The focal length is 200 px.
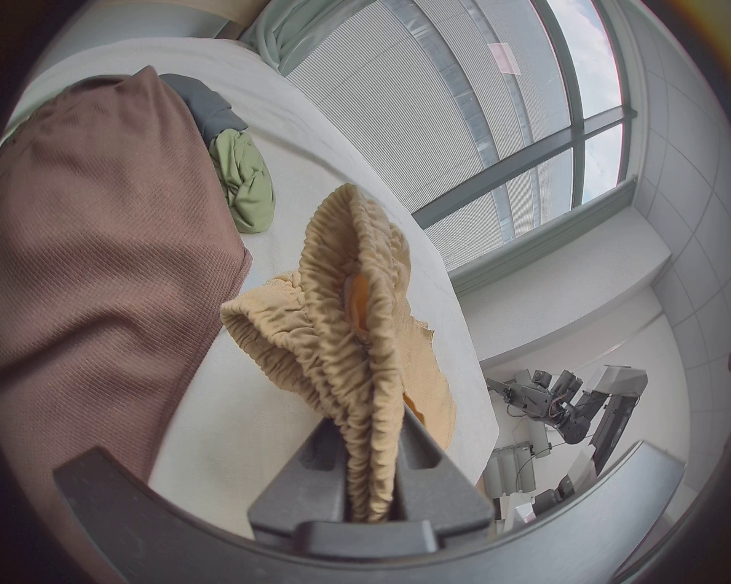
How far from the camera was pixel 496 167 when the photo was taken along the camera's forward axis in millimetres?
1133

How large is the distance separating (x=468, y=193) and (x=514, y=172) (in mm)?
389

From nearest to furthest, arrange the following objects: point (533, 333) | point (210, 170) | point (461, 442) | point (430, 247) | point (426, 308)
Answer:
point (210, 170) < point (461, 442) < point (426, 308) < point (430, 247) < point (533, 333)

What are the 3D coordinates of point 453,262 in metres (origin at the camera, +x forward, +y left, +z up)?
(1.866, -0.892, 0.295)

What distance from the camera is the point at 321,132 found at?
1.787 ft

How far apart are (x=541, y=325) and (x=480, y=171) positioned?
1.534m

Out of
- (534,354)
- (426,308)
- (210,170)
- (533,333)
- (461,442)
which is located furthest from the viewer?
(534,354)

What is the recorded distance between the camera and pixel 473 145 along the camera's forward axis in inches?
40.61

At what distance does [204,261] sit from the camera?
0.111m

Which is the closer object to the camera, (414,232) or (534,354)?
(414,232)

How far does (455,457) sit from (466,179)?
1.633 metres

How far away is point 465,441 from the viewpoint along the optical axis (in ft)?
1.352

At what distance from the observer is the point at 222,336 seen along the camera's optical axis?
132mm

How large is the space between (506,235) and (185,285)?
2240 millimetres

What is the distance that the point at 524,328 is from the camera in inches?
63.29

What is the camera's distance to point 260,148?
0.255 metres

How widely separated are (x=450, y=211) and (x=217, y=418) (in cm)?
161.9

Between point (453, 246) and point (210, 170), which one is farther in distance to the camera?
point (453, 246)

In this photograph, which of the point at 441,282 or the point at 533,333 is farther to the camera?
the point at 533,333

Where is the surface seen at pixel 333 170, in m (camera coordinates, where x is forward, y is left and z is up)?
(0.453, 0.080, 0.311)

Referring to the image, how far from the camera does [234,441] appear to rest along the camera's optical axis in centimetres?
10.2

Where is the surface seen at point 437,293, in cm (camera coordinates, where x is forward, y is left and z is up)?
(79.3, -30.4, -0.5)

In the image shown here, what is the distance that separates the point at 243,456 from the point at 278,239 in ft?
0.732
